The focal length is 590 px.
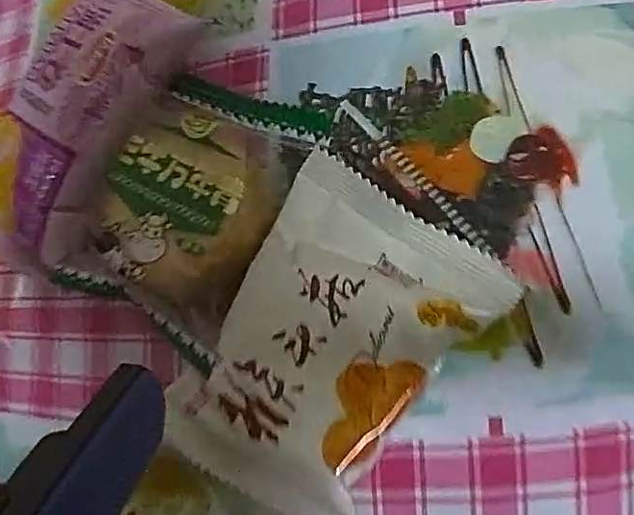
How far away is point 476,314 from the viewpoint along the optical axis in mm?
127

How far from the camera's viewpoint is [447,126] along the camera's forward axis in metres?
0.155

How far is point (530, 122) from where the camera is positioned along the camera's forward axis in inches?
5.79

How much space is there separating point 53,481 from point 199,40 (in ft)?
0.508

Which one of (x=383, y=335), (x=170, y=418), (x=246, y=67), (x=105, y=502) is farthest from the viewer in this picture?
(x=246, y=67)

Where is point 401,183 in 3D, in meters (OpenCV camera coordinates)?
(0.022, -0.020, 0.157)

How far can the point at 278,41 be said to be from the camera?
179mm

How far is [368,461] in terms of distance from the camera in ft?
0.431

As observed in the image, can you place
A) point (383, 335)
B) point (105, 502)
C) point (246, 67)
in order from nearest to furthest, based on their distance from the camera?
point (105, 502)
point (383, 335)
point (246, 67)

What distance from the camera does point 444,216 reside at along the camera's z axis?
0.151 m

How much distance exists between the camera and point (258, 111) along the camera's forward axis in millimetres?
157

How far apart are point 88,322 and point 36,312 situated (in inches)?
1.05

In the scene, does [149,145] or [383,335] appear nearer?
[383,335]

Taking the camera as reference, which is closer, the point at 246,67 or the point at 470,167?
the point at 470,167

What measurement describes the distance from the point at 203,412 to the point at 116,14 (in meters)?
0.119

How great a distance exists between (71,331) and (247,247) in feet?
0.264

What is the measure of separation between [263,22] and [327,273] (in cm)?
9.1

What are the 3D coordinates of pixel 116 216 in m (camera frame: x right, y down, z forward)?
(-0.056, -0.010, 0.158)

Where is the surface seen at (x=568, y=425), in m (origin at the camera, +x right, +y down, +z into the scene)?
(0.059, 0.042, 0.130)

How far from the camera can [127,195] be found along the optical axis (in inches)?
6.25

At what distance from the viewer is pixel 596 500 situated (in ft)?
0.407

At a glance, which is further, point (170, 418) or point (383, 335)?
point (170, 418)

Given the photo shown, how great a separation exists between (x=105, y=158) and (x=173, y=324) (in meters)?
0.054
